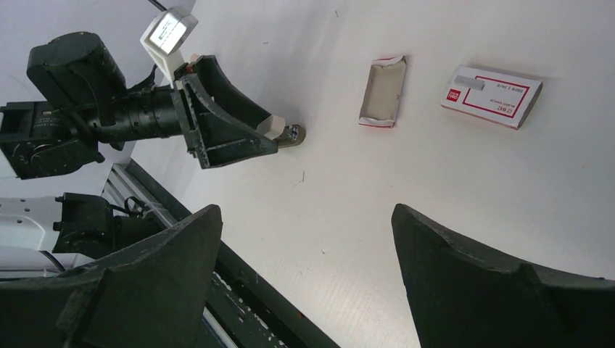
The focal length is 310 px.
Which has more distance from the camera: the spot at pixel (85, 167) or the black rail seen at (239, 268)? Tell me briefly.

The spot at pixel (85, 167), I'd say.

Would you say the spot at pixel (494, 200) is behind the spot at pixel (221, 258), depth-wise, from the camera's view?

no

Of the spot at pixel (235, 322) and the spot at pixel (501, 80), which is a longer way from the camera? Answer in a sentence.

The spot at pixel (235, 322) is more distant.

